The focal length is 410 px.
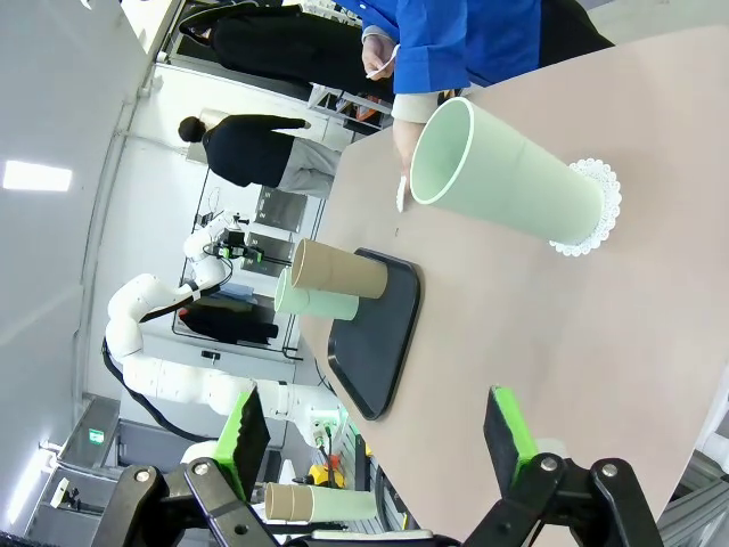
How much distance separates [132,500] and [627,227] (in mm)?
360

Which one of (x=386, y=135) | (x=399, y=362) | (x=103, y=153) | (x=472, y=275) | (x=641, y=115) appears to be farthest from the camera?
(x=103, y=153)

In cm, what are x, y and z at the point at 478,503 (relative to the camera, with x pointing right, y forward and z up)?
(11.5, 38.6, -23.1)

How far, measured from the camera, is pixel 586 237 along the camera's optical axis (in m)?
0.336

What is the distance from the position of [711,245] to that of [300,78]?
257.2cm

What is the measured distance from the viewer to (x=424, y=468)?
0.496 metres

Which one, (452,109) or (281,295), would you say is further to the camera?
(281,295)

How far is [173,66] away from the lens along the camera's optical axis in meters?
3.641

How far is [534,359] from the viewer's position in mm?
370

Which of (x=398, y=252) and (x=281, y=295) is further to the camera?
(x=281, y=295)

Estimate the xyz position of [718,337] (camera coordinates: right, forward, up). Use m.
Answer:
(0.230, 0.203, -0.035)

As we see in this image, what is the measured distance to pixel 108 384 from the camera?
151.47 inches

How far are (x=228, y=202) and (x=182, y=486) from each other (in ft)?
14.344

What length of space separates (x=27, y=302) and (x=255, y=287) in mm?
2403

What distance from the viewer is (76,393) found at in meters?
3.599

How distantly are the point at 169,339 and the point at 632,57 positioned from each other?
4.533 m

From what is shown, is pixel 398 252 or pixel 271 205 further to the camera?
pixel 271 205

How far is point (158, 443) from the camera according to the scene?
4272 mm

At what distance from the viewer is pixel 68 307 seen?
314.9 centimetres

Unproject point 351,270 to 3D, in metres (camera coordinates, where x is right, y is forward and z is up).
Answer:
(-0.032, 0.689, 0.024)

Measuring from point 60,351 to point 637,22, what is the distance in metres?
4.708

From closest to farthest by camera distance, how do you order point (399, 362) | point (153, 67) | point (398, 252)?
point (399, 362), point (398, 252), point (153, 67)

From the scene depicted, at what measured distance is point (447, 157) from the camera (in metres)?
0.342
